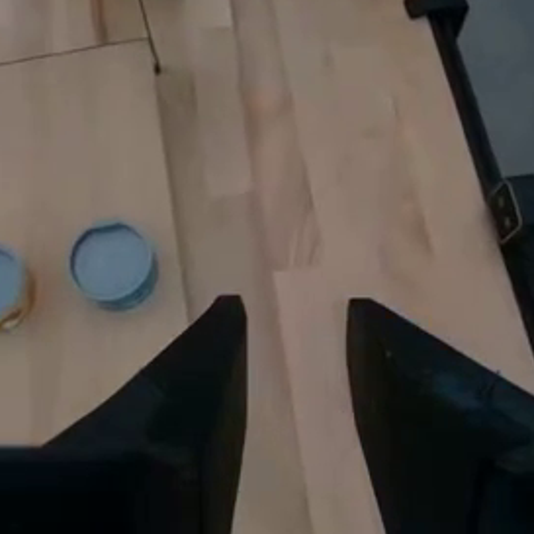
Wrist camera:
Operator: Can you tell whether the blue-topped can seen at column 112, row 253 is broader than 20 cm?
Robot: No
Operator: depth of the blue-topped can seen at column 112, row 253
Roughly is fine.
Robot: About 0.49 m
